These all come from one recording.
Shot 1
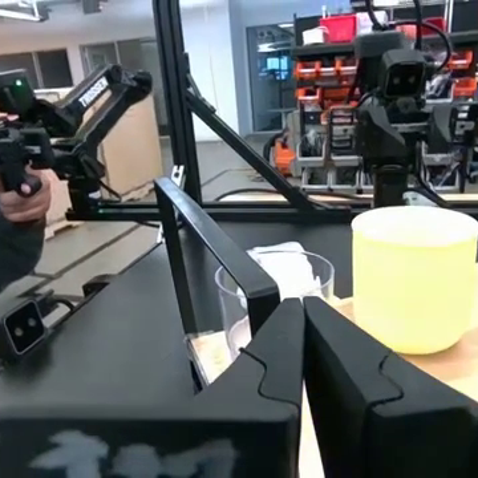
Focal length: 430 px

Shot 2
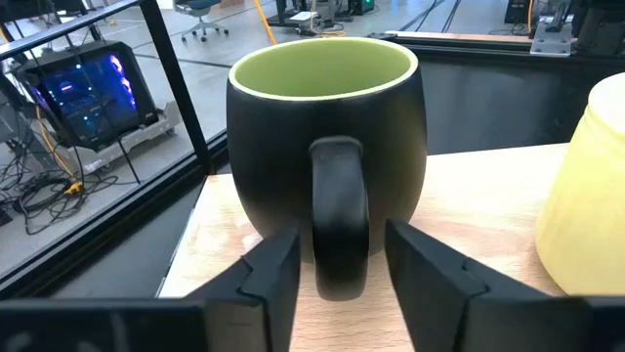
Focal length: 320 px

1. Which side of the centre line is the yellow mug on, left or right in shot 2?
right
